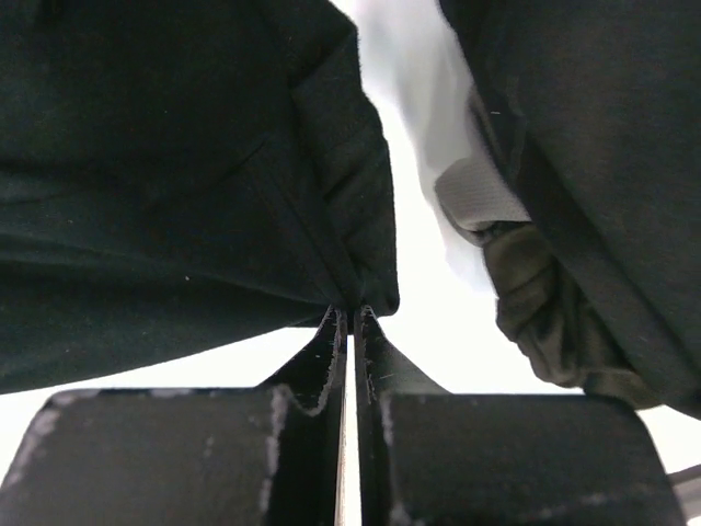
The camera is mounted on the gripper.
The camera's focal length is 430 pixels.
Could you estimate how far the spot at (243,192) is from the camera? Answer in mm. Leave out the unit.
136

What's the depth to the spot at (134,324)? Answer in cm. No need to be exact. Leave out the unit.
15

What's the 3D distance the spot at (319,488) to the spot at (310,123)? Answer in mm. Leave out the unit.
103

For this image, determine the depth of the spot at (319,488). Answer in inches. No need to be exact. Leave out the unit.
2

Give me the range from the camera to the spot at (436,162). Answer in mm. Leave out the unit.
147

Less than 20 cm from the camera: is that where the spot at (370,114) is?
yes

